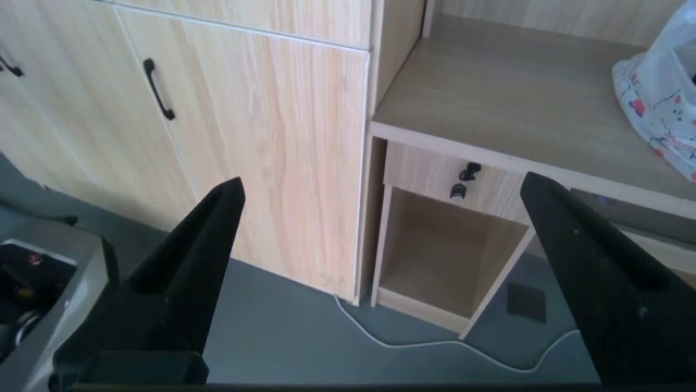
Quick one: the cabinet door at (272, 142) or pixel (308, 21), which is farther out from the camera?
the cabinet door at (272, 142)
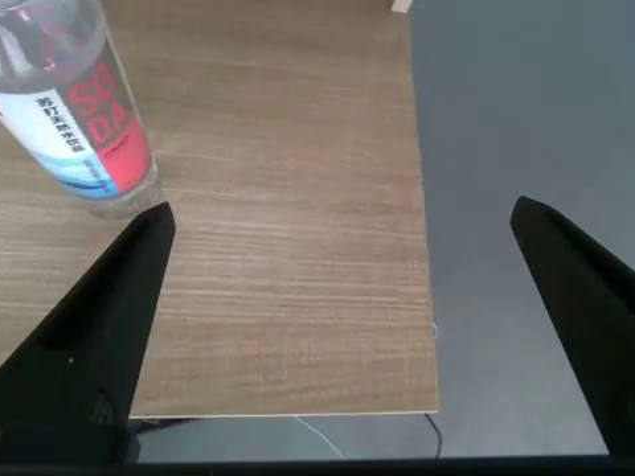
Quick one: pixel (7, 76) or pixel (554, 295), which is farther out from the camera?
pixel (7, 76)
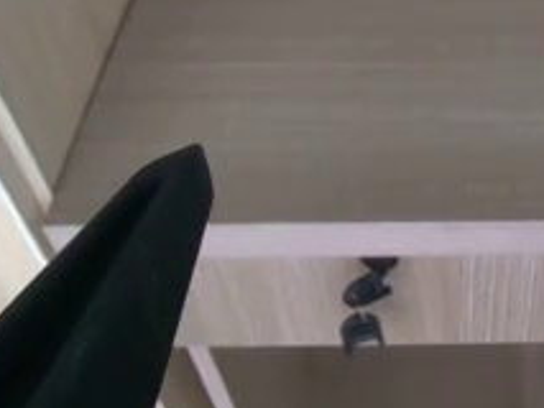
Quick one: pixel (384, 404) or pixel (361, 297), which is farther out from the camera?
pixel (384, 404)
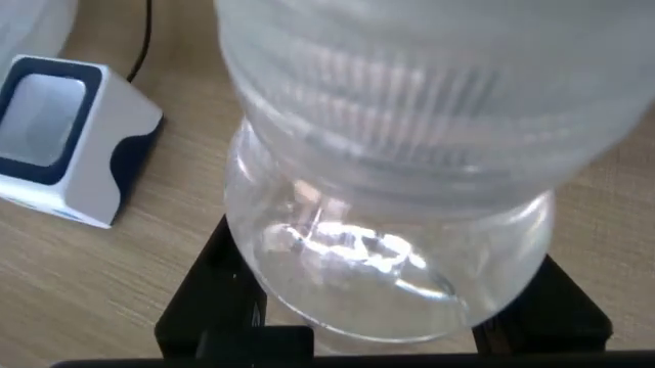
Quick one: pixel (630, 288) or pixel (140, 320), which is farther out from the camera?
pixel (140, 320)
